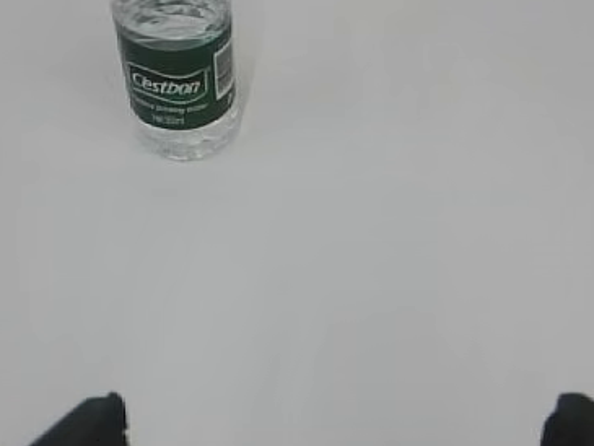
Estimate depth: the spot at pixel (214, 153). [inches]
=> Approximately 18.4 inches.
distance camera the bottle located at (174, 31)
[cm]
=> It's roughly 39.5 centimeters from the lens.
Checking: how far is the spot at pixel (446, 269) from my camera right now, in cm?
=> It's about 41.8 centimeters away.
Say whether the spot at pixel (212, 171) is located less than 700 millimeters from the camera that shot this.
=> Yes
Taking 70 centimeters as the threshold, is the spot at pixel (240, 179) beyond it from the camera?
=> No
